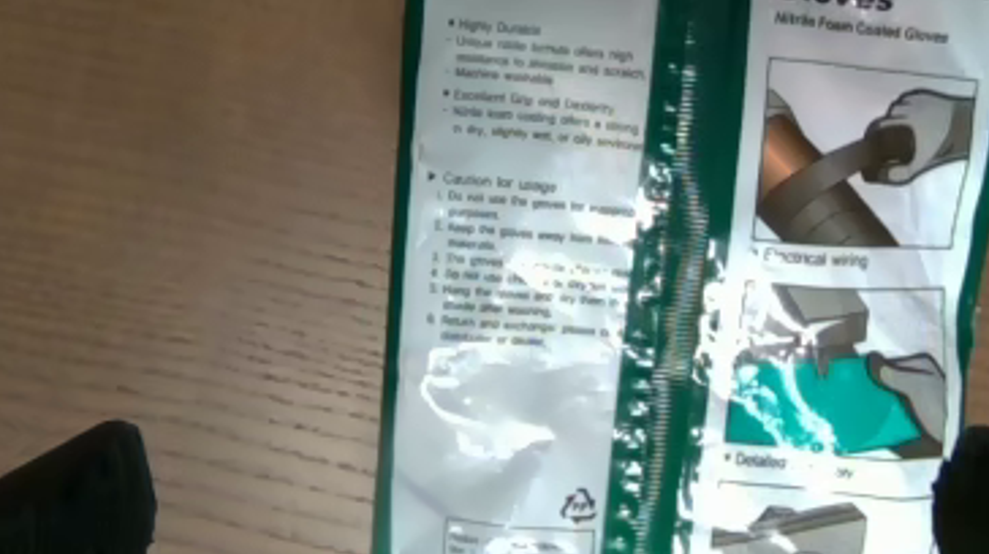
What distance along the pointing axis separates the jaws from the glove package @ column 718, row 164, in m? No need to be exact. 0.10
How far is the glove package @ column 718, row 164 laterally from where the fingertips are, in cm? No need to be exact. 4 right
